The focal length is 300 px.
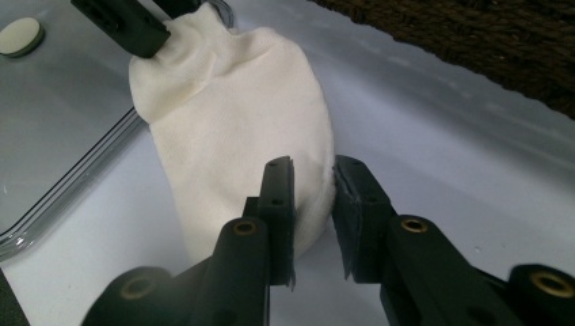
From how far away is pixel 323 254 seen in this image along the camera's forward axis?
0.124 meters

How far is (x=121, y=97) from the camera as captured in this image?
0.591 feet

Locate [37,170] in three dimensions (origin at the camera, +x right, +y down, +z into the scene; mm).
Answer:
(-144, 5, 169)

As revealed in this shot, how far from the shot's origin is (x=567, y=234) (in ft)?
0.364

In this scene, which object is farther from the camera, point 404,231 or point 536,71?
point 536,71

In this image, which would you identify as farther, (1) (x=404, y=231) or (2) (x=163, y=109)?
(2) (x=163, y=109)

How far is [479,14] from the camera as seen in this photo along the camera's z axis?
0.121 m

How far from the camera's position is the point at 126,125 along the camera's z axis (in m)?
0.169

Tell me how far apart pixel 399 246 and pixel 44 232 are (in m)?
0.175

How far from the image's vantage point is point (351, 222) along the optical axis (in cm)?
7.7

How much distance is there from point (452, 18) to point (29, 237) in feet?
0.758

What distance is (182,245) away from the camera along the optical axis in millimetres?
136

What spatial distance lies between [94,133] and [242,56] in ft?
0.339

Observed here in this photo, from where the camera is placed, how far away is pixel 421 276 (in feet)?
0.170

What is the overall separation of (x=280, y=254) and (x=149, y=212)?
0.330 ft

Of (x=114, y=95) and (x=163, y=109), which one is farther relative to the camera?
(x=114, y=95)

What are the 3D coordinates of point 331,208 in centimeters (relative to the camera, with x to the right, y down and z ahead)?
(1.4, 1.4, 9.2)
